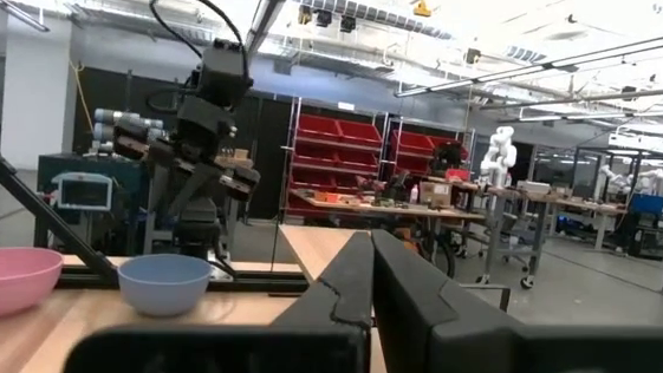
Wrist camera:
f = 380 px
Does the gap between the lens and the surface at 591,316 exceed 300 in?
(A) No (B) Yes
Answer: A
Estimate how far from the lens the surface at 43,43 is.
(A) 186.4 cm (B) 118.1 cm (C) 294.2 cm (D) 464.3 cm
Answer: D
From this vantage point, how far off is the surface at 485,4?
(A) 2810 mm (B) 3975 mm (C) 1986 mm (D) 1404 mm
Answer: B
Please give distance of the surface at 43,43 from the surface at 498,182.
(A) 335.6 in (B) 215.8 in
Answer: B
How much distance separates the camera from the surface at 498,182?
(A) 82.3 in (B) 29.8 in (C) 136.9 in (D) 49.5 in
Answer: C
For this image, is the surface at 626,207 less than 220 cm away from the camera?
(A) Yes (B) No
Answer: B
